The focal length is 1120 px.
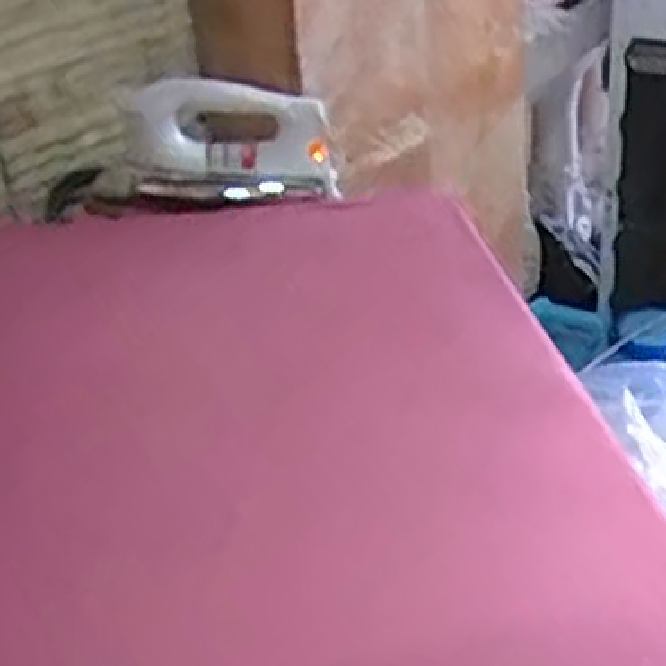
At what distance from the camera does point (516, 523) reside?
659 mm

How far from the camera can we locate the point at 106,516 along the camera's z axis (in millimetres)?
650

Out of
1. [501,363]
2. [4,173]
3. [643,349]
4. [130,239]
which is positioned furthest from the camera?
[643,349]

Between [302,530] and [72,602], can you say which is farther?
[302,530]

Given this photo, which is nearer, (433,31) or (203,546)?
(203,546)

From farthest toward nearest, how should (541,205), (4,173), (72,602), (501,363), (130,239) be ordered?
1. (541,205)
2. (4,173)
3. (130,239)
4. (501,363)
5. (72,602)

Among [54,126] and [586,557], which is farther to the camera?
[54,126]

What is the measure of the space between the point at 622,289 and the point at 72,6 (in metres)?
1.098

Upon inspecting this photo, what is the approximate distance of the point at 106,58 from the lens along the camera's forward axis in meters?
1.219

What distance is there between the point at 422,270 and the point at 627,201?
106.6 centimetres

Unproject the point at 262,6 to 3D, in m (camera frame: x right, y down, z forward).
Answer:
(-0.075, -0.357, 1.275)

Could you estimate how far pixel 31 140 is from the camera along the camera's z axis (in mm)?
1172

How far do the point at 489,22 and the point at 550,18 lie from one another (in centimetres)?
33.0

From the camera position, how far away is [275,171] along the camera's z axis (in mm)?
1109

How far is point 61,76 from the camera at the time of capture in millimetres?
1186

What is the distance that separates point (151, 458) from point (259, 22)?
2.356 ft

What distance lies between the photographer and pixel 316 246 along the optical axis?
3.335 ft

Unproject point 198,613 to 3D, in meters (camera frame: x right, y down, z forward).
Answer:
(-0.073, 0.151, 0.596)

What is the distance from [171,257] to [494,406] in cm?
31.7

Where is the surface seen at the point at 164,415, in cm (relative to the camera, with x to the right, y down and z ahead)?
(-11.2, 5.5, 74.6)

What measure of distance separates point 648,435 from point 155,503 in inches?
33.27

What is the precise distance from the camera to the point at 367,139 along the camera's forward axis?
129.4cm

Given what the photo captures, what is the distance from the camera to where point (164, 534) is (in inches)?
25.23
